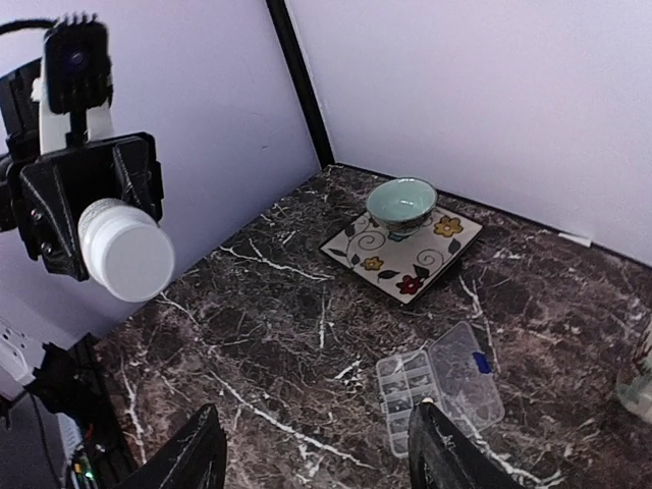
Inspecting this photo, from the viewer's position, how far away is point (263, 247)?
68.2 centimetres

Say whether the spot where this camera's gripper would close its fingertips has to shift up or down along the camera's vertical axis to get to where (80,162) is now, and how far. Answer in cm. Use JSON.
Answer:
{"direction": "up", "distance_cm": 9.9}

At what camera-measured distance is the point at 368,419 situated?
1.228 feet

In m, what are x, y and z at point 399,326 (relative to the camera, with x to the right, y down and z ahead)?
(0.114, 0.111, 0.462)

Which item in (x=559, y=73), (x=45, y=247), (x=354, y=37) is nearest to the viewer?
(x=45, y=247)

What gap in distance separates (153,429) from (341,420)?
0.281 metres

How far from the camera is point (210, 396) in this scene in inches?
17.80

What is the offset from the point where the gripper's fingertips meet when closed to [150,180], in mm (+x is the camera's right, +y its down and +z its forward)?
(-88, -86, 75)

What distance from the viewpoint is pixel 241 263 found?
0.663 m

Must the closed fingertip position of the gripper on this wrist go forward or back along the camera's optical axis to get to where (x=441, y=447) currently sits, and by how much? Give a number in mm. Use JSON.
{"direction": "back", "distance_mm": 24}

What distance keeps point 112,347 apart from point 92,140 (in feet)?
1.772

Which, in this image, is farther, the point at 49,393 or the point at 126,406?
the point at 126,406

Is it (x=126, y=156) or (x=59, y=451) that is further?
(x=59, y=451)

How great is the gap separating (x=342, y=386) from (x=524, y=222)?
1.339ft

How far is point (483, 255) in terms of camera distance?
50.8 centimetres

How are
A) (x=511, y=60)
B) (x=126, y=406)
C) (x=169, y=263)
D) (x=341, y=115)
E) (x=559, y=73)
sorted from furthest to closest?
1. (x=341, y=115)
2. (x=126, y=406)
3. (x=511, y=60)
4. (x=559, y=73)
5. (x=169, y=263)

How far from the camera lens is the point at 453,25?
1.447ft

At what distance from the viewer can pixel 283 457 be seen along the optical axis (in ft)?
1.188

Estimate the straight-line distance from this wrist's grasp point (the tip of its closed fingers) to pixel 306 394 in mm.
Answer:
358

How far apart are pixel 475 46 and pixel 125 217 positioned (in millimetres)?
543

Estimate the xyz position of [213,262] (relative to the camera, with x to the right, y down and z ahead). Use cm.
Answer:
(-21.1, 3.4, 69.4)

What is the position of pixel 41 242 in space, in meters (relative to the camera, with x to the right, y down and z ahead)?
(-0.158, -0.001, 0.158)

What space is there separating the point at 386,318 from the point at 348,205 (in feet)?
0.980

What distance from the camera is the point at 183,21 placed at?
1.827ft

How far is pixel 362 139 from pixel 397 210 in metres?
0.266

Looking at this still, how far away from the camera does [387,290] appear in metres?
0.493
